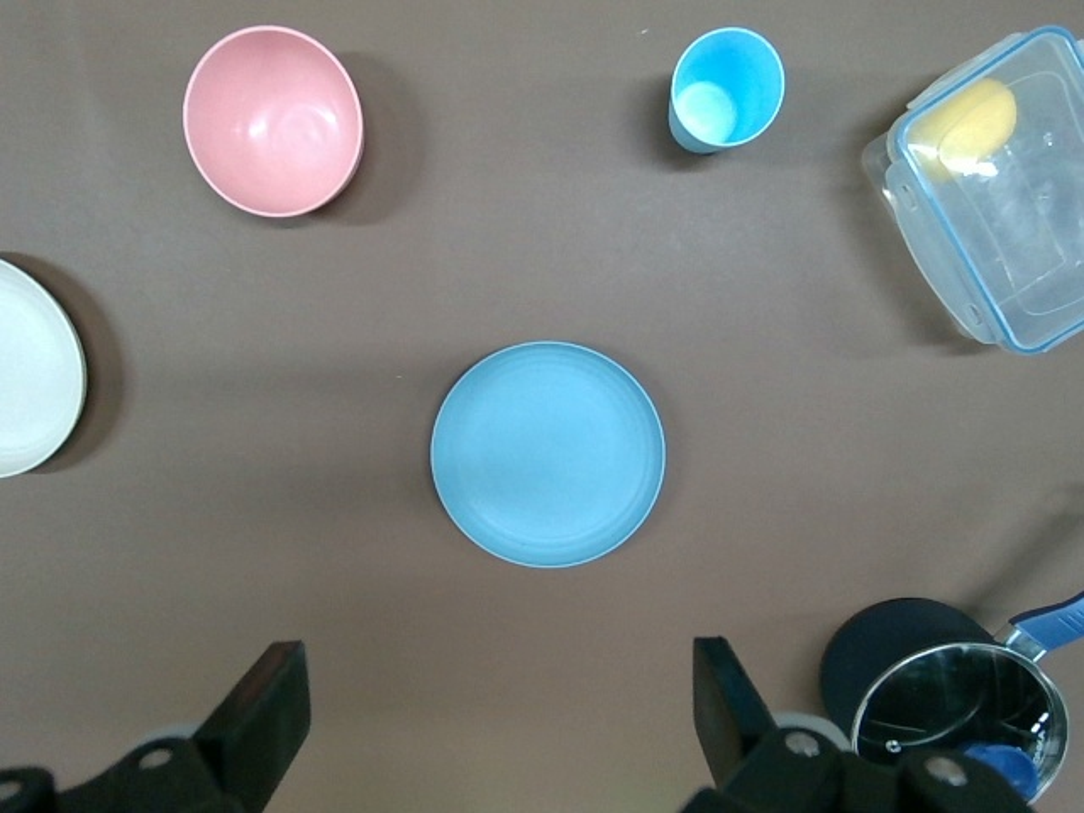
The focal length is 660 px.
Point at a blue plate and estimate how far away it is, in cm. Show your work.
Position in the image: (547, 436)
Endpoints: (432, 454), (664, 454)
Size in the image = 664 − 432 = 232 px
Actual size ≈ 20.0 cm
Distance = focal length × actual size / size in the image = 660 × 20.0 / 232 = 56.9 cm
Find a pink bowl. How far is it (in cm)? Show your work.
Position in the image: (273, 109)
Endpoints: (195, 160), (351, 82)
Size in the image = √((351 − 195)² + (160 − 82)²) = 174 px
Actual size ≈ 13.3 cm
Distance = focal length × actual size / size in the image = 660 × 13.3 / 174 = 50.4 cm
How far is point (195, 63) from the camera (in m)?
0.528
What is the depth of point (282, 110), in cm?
52.0
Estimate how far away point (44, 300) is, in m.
0.537
